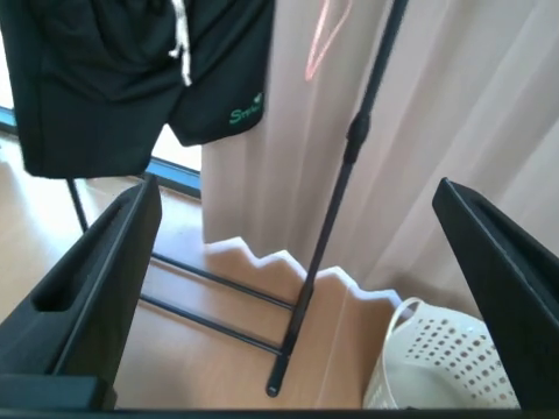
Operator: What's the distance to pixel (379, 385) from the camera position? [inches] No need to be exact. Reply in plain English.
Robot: The depth of pixel (379, 385) is 35 inches.
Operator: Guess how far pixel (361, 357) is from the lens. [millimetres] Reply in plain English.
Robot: In camera coordinates, pixel (361, 357) has a depth of 1190 millimetres.
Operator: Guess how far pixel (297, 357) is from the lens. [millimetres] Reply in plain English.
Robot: Looking through the camera, pixel (297, 357) is about 1163 millimetres away.
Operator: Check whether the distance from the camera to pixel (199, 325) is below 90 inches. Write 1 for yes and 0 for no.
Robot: 1
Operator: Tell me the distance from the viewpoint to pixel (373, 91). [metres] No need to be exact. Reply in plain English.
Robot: The camera sees pixel (373, 91) at a depth of 0.55 metres.
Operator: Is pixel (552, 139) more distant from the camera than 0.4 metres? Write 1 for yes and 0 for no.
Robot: 1
